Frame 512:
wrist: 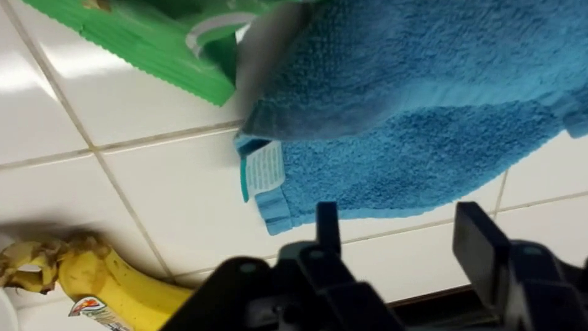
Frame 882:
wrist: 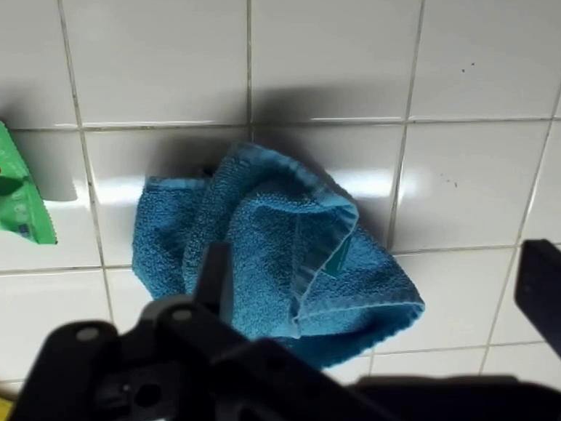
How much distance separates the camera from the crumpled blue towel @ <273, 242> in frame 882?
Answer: 32 cm
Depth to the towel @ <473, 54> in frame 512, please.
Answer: 18 cm
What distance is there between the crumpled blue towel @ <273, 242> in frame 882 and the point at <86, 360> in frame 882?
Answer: 22 cm
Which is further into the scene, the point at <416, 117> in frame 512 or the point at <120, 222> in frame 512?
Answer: the point at <120, 222> in frame 512
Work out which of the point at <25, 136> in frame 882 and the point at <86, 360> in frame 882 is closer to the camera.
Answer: the point at <86, 360> in frame 882
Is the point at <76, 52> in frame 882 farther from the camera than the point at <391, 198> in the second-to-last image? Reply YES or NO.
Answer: YES
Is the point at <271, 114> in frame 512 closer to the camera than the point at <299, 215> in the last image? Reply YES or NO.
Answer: YES
